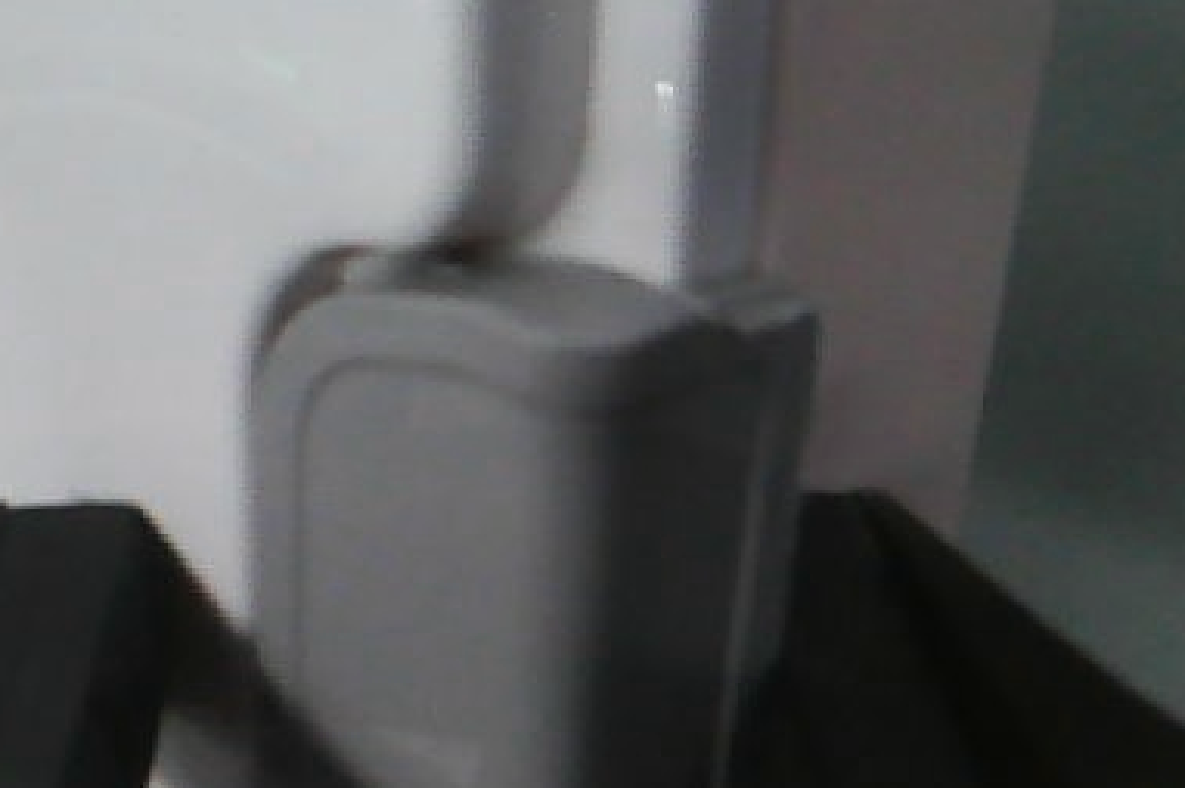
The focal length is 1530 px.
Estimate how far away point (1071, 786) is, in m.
0.07
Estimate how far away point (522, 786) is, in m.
0.09
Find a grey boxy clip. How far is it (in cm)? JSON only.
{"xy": [525, 466], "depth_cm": 8.5}
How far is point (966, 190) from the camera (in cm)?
10.1
